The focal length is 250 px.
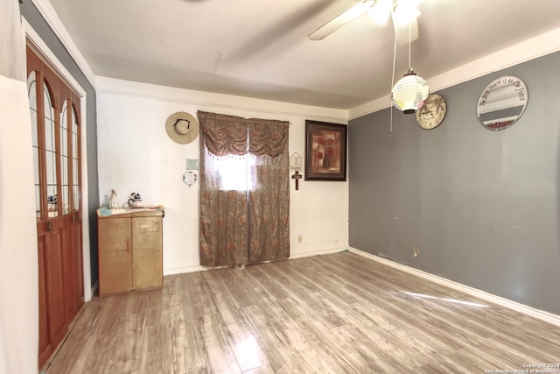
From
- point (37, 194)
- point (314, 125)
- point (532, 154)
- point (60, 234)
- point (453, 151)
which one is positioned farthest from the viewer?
point (314, 125)

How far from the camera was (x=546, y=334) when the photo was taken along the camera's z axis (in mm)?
1955

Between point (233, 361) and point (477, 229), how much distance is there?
2.66 m

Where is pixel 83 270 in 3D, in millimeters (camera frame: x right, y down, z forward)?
(-1939, 820, 2471)

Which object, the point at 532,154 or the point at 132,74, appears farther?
the point at 132,74

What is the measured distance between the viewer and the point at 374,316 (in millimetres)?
2236

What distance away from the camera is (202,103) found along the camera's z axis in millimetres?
3432

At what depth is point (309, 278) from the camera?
3.18 m

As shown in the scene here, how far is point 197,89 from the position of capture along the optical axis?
338 centimetres

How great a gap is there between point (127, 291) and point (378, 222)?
338 cm

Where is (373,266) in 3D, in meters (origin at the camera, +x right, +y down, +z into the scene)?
(1.33, 1.14, 3.57)

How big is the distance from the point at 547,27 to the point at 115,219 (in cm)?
430

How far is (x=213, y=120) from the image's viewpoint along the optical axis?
11.3 feet

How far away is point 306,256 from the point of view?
4.12 m

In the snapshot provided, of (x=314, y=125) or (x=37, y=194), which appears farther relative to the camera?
(x=314, y=125)

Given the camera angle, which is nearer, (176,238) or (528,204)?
(528,204)

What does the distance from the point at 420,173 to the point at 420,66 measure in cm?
126

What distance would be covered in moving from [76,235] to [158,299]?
38.7 inches

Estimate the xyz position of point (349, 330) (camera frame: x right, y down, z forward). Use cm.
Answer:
(56, 116, 203)

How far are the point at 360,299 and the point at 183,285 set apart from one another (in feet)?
6.51

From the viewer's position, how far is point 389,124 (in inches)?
141

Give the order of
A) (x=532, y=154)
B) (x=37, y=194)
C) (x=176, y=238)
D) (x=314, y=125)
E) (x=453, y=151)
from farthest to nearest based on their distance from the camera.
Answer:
1. (x=314, y=125)
2. (x=176, y=238)
3. (x=453, y=151)
4. (x=532, y=154)
5. (x=37, y=194)

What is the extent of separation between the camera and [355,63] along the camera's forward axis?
2.61 metres
